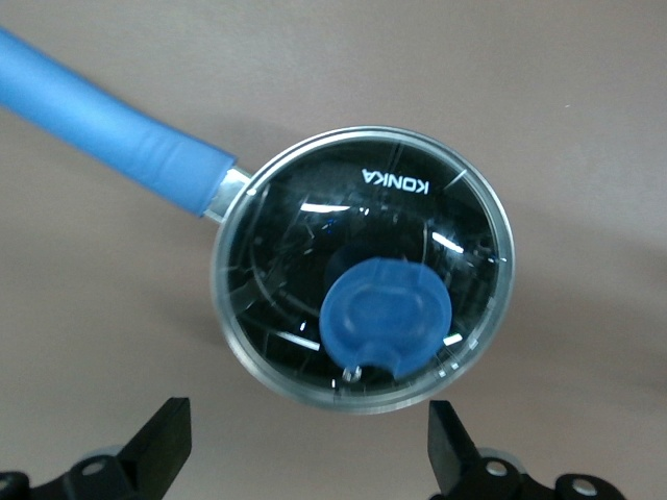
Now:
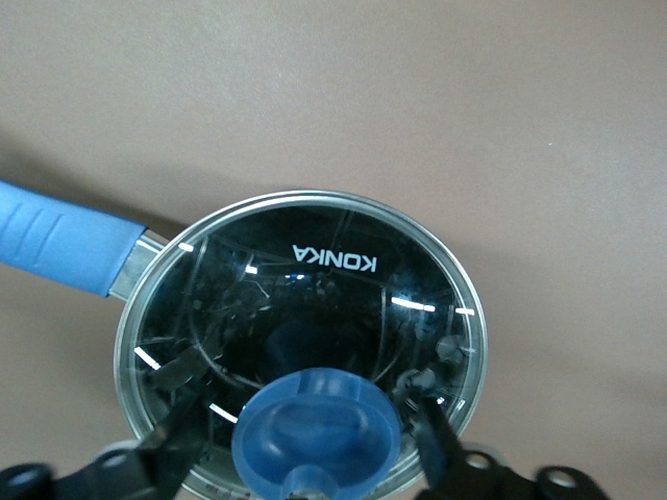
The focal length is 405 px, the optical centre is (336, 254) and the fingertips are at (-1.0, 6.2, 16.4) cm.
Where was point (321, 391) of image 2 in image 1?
[388, 278]
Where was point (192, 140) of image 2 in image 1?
[258, 96]
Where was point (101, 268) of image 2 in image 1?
[203, 189]
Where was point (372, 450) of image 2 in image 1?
[427, 330]
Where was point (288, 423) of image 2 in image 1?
[361, 307]
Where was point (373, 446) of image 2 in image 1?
[428, 327]
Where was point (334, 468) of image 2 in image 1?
[396, 344]
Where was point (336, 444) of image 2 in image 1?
[398, 325]
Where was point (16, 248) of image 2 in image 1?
[143, 167]
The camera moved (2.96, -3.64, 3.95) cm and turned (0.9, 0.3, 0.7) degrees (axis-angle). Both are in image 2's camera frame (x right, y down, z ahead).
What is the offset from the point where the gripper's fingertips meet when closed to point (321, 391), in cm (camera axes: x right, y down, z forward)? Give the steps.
In image 1: (388, 278)
Lens distortion: small
Corrected for the turn = (388, 278) rotated by (-0.9, -0.3, -0.7) degrees = (386, 284)
Parallax in y = 284 - 391 = -107 px
Pixels from centre = 284 - 254 = 30 px
Depth = (focal length * move down - pixels from centre * move ahead) / parallax = (405 * (-3.64) - 30 * 3.95) / (-107) = (-1474.2 - 118.5) / (-107) = -1592.7 / (-107) = 14.9 cm
Right of the camera = (x - centre x) * depth / focal length = (321 - 336) * 14.9 / 405 = -0.6 cm
Down from the camera = (y - centre y) * depth / focal length = (391 - 254) * 14.9 / 405 = 5.0 cm
From the fingertips = (right, down, depth) - fingertips = (-0.6, 5.0, 14.9) - (-1.0, 6.2, 16.4) = (0.4, -1.2, -1.5) cm
Between the fingers? maybe
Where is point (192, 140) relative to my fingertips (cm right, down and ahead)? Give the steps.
In image 1: (258, 96)
Lens distortion: small
Corrected for the turn = (258, 96) rotated by (-0.9, -0.3, -0.7) degrees = (254, 104)
Parallax in x = 254 - 192 = 62 px
Pixels from centre = 254 - 336 = -82 px
Depth = (focal length * move right - pixels from centre * move ahead) / parallax = (405 * 2.96 - (-82) * 3.95) / 62 = (1198.8 - (-323.9)) / 62 = 1522.7 / 62 = 24.6 cm
Right of the camera = (x - centre x) * depth / focal length = (192 - 336) * 24.6 / 405 = -8.7 cm
Down from the camera = (y - centre y) * depth / focal length = (140 - 254) * 24.6 / 405 = -6.9 cm
From the fingertips = (right, down, depth) - fingertips = (-8.7, -6.9, 24.6) - (-1.0, 6.2, 16.4) = (-7.7, -13.1, 8.2) cm
Between the fingers? no
